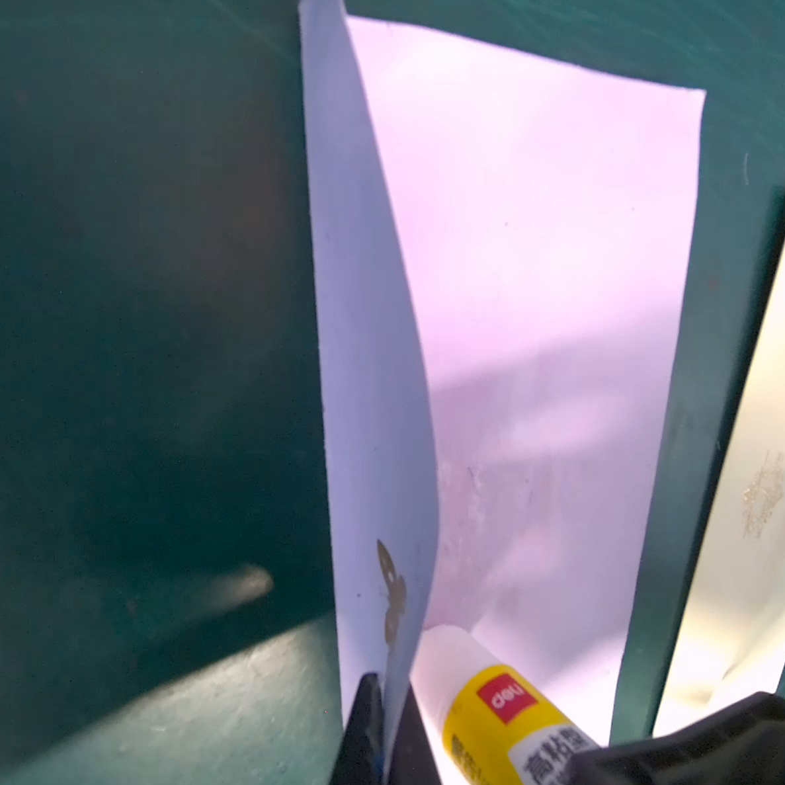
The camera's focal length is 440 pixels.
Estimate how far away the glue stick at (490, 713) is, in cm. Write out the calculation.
Real span ≈ 2.4 cm
Endpoints: (450, 756), (523, 678)
Span in pixels = sqrt((523 - 450)^2 + (756 - 678)^2) = 107 px
Depth = focal length * real span / span in pixels = 440 * 2.4 / 107 = 9.9 cm
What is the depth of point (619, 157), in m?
0.121
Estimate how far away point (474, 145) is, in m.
0.102
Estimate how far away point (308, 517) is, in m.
0.103
